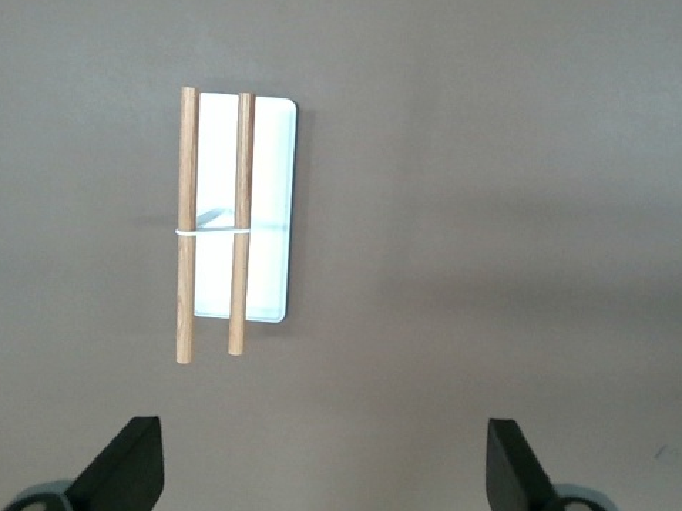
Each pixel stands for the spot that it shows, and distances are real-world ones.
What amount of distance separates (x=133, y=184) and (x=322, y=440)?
361mm

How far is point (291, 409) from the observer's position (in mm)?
646

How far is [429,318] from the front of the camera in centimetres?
61.6

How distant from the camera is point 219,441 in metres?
0.66

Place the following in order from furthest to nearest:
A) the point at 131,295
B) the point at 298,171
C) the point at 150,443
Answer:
1. the point at 131,295
2. the point at 298,171
3. the point at 150,443

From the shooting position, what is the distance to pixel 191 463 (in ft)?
2.19

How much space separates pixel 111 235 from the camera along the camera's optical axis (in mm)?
616

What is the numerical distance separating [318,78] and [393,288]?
0.24m

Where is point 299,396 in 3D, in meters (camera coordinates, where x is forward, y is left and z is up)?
(0.643, 0.047, -0.162)

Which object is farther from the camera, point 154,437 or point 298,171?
point 298,171

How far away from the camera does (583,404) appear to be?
0.63 meters

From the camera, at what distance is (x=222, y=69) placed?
0.57 m

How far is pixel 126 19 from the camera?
56.9cm

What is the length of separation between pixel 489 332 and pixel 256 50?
0.39 m

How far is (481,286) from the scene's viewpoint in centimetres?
60.6

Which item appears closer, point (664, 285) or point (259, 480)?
point (664, 285)

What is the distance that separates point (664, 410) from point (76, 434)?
0.69 metres

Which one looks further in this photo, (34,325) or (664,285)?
(34,325)

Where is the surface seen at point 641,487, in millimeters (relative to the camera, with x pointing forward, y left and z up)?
(644, -357, -276)

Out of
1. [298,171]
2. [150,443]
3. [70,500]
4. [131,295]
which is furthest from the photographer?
[131,295]

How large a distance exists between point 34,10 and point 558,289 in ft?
2.07

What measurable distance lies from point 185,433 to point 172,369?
81mm

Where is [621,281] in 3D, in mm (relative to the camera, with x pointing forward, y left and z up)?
(597, -309, -28)
